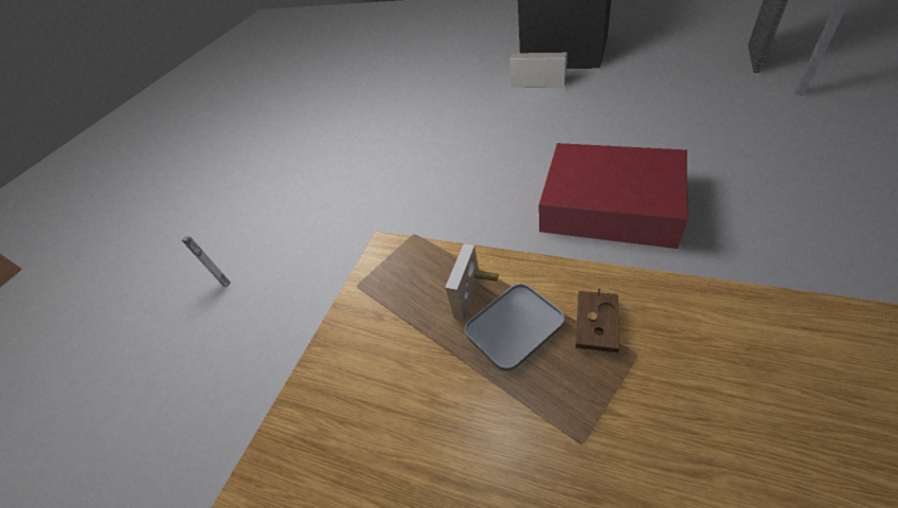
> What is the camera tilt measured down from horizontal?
47°
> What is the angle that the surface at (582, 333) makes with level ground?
0°
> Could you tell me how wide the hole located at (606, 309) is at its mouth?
3.6 centimeters
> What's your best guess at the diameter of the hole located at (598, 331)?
2.0 centimeters
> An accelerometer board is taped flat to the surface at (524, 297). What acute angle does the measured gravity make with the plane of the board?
90°
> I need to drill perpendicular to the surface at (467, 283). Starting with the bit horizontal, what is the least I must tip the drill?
0°
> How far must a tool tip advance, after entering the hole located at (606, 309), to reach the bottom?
0.6 centimeters
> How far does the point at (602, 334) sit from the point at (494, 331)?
22.3 centimeters
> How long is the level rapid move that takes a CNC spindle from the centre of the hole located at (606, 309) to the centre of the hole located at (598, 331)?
5.7 centimeters
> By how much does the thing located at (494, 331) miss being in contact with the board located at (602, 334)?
2.6 centimeters
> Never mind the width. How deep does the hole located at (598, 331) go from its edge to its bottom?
1.2 centimeters
